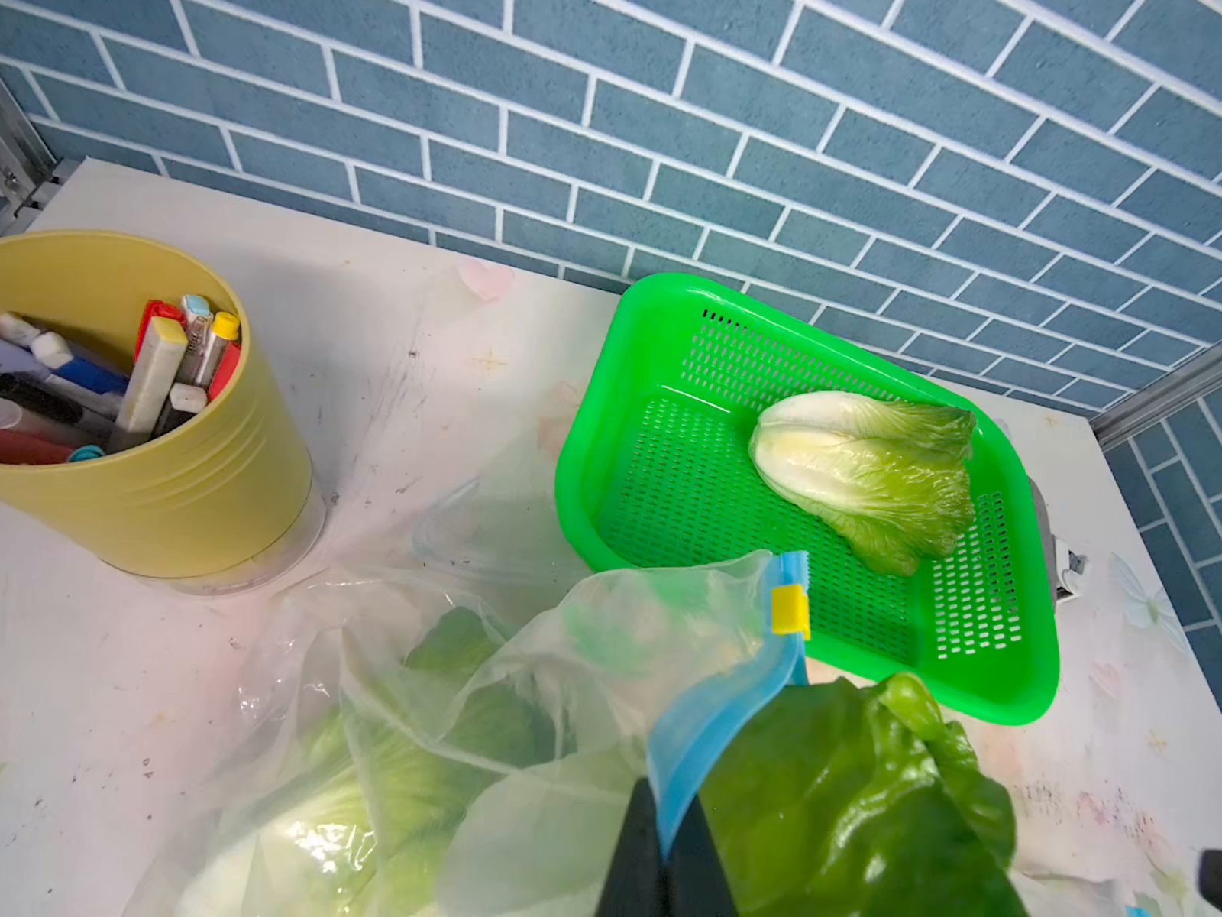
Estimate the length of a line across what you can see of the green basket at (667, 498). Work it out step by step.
Real span ≈ 37.5 cm
Edge pixels: (585, 398), (1049, 586)
Span in pixels = √((1049 − 585)² + (586 − 398)²) = 501 px
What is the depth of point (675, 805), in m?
0.081
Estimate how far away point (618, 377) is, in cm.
37.0
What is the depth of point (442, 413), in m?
0.410
